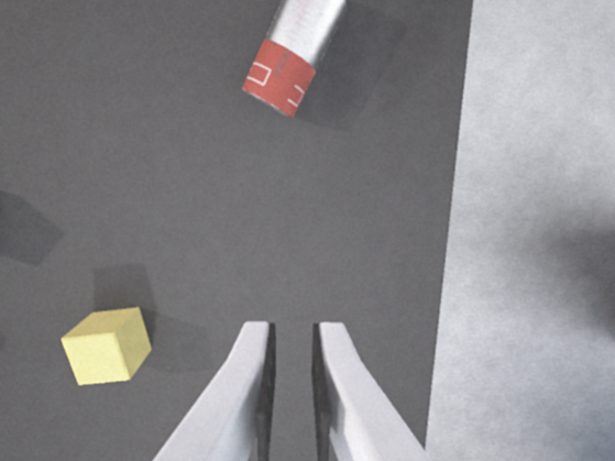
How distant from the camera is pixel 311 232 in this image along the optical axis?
7.26 inches

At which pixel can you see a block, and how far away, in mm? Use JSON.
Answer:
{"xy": [107, 346], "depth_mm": 167}

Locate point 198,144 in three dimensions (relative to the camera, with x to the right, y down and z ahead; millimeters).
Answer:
(-57, -44, 171)

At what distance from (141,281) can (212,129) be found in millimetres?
98

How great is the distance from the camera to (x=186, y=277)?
0.190 m

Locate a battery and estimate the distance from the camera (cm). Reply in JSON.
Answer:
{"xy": [296, 43], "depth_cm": 13.7}

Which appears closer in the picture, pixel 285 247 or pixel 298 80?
pixel 298 80

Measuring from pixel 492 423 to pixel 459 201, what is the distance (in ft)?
2.662

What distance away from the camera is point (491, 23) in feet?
2.784

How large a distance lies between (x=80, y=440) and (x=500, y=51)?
1082 mm

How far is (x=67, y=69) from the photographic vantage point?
16.0 cm

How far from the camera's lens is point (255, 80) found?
142 millimetres

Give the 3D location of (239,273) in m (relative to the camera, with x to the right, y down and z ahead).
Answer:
(-0.040, 0.025, 0.190)

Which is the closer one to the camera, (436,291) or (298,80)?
(298,80)

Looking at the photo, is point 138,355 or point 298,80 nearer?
point 298,80

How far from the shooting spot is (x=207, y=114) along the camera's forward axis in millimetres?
167

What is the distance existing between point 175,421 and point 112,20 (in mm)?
237

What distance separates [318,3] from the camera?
0.439 feet

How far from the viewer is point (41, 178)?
17.3 centimetres
